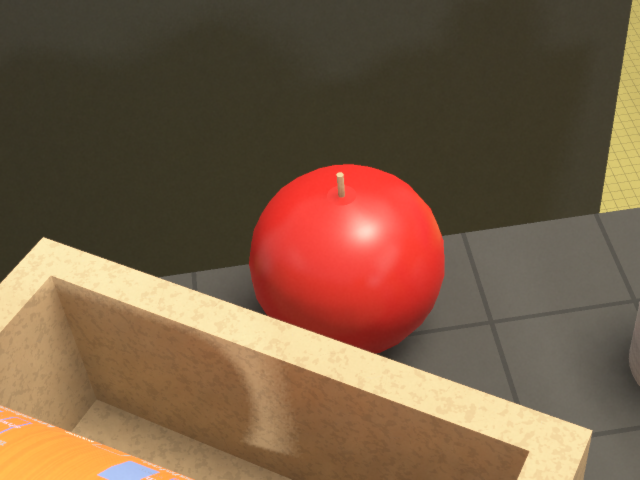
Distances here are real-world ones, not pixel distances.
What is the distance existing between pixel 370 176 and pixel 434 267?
0.042m

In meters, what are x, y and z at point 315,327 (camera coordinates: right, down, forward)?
(-0.002, 0.032, 0.397)

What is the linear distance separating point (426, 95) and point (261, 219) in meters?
0.421

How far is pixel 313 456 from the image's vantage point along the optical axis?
37.4 cm

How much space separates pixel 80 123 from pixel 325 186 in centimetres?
42.6

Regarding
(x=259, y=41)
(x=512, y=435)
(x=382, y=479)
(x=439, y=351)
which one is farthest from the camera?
(x=259, y=41)

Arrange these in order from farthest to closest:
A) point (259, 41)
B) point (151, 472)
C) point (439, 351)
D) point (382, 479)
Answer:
point (259, 41)
point (439, 351)
point (382, 479)
point (151, 472)

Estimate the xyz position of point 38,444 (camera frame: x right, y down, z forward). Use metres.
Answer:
(-0.072, 0.052, 0.276)

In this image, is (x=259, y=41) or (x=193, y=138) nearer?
(x=259, y=41)

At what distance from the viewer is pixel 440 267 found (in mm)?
409

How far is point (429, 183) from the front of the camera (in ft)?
2.867

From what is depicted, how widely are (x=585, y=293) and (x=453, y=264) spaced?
56 millimetres

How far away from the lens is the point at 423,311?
0.406 meters

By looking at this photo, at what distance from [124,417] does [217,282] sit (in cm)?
7.7

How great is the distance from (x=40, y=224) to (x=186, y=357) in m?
0.515

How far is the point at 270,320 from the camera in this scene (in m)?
0.352

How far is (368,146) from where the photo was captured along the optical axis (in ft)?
2.748

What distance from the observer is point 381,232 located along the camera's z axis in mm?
390

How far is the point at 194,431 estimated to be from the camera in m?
0.404

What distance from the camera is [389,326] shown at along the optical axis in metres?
0.398

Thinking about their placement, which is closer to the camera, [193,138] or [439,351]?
[439,351]

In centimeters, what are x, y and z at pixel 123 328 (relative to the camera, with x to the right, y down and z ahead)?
(-6.8, 3.1, 37.5)

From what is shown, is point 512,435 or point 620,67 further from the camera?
point 620,67
